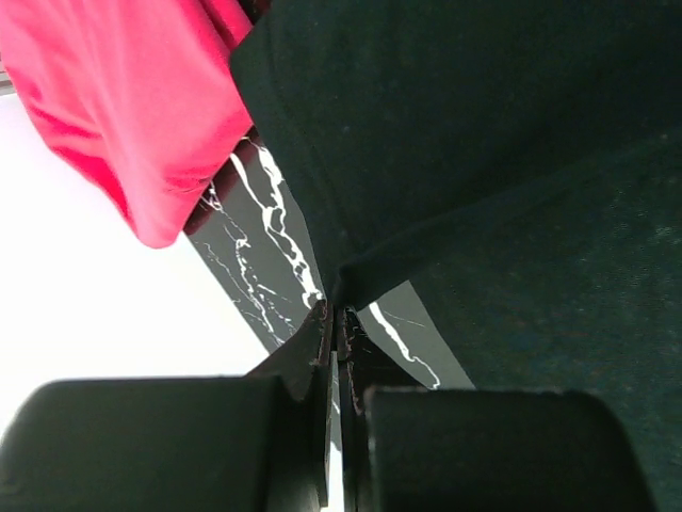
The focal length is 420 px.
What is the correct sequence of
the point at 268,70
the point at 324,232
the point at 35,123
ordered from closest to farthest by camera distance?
the point at 268,70 → the point at 324,232 → the point at 35,123

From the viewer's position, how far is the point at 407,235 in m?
0.169

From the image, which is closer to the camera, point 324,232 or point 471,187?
point 471,187

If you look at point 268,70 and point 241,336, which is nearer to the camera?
point 268,70

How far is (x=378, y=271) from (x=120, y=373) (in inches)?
10.11

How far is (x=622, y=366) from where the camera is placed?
14.9 cm

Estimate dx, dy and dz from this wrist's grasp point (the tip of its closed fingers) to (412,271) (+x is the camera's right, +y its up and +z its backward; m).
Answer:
(0.032, 0.014, -0.027)

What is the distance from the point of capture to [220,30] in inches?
6.78

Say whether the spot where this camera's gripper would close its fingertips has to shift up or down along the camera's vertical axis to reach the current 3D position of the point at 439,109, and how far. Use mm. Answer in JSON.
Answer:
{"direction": "up", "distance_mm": 73}

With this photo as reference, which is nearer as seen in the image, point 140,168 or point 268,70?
point 268,70

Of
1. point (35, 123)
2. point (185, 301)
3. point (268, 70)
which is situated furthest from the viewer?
point (185, 301)

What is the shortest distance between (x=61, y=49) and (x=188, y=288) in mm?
199

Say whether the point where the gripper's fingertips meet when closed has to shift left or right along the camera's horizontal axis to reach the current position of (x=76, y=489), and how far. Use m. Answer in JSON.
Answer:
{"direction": "left", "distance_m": 0.017}

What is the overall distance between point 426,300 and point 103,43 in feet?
0.677

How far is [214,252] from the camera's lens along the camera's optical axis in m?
0.314

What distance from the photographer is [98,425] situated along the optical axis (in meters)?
0.033

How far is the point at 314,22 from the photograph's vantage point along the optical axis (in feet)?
0.517

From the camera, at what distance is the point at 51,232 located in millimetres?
330

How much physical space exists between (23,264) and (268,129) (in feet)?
0.824

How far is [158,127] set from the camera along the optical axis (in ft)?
0.680

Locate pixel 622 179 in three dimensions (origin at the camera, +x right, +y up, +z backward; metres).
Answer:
(0.084, 0.024, -0.123)

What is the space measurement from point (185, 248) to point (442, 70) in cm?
26.9

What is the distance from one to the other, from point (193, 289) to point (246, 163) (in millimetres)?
179

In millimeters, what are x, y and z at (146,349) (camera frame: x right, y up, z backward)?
(-161, -74, -340)

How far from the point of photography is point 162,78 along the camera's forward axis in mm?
190

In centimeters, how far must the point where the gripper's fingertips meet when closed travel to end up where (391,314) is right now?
7.4

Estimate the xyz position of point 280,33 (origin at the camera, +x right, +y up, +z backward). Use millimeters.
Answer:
(-25, 91, -165)
